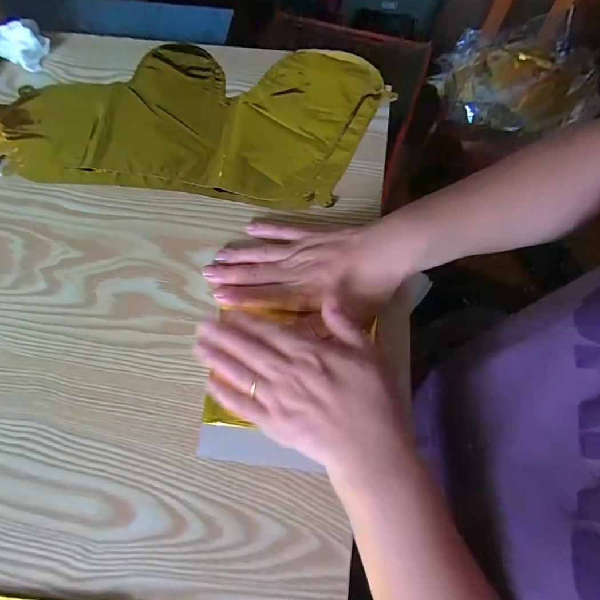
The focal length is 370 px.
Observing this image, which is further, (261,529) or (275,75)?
(275,75)

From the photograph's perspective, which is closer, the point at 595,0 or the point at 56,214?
the point at 56,214

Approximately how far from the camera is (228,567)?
0.844 ft

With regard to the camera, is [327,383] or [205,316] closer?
[327,383]

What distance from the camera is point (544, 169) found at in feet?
0.960

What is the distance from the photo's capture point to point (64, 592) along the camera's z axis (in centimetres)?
24.3

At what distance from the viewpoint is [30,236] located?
34.1cm

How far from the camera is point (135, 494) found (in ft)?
0.884

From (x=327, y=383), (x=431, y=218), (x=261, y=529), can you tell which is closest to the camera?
(x=327, y=383)

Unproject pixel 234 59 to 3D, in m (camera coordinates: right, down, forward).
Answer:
(-0.078, -0.280, 0.426)

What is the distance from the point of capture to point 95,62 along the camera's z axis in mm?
428

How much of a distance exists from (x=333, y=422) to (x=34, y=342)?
27.0 cm

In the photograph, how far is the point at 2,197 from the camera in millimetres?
356

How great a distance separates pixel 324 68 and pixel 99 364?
15.74 inches

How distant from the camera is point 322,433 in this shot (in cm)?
23.2

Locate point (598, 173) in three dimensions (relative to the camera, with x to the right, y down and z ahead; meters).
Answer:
(0.209, -0.089, 0.284)

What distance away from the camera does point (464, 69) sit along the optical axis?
2.504 feet

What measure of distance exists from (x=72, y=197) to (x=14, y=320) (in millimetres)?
137

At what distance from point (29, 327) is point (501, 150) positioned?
817 millimetres

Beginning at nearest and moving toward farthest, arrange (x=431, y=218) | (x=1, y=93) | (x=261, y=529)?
(x=261, y=529) < (x=431, y=218) < (x=1, y=93)

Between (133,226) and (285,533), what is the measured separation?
30.0cm

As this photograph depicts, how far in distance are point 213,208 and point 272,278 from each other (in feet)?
0.345

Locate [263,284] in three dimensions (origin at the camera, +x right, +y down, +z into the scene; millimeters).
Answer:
(-33, -13, 318)
